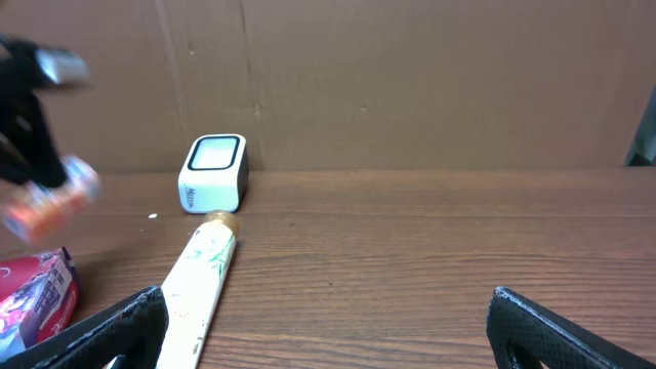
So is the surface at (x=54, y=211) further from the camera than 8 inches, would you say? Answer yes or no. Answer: yes
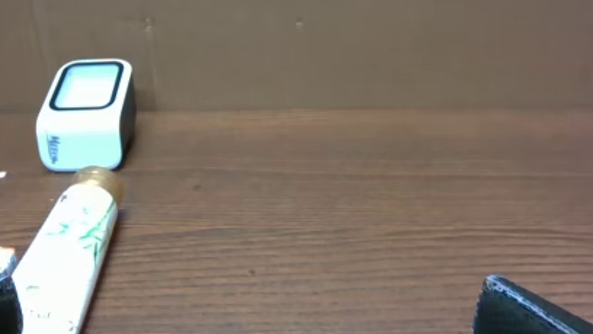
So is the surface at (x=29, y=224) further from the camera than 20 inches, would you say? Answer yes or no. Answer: no
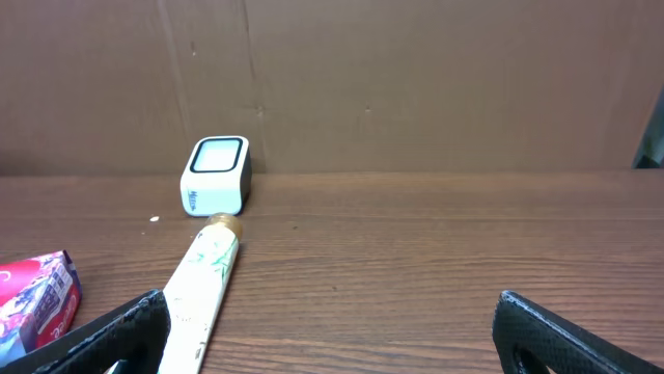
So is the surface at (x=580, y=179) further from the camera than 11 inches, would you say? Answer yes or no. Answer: yes
